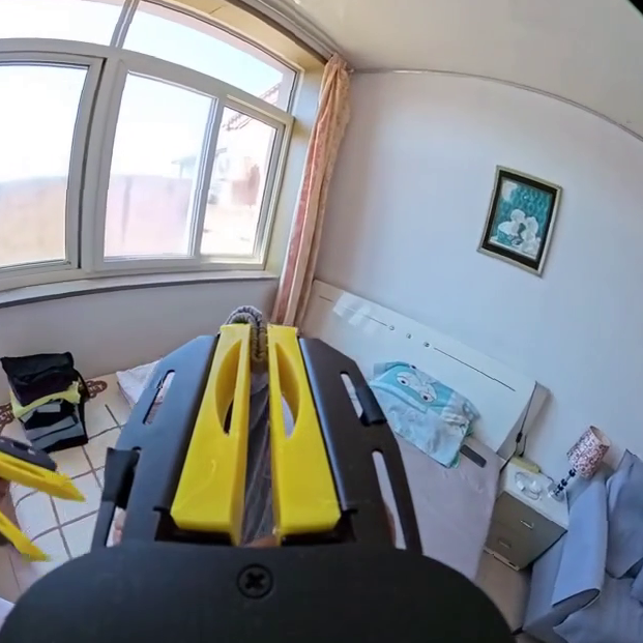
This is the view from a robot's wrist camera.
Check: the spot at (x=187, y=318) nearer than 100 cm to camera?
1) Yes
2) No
2
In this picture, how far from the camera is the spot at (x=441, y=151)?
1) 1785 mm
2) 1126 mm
1
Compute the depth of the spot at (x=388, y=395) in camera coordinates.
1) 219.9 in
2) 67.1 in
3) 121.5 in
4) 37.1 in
2
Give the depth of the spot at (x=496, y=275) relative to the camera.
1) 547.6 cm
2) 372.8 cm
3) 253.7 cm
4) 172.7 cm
4
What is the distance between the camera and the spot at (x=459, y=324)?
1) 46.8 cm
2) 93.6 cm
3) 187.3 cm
3
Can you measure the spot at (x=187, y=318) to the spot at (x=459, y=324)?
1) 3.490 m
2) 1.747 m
2
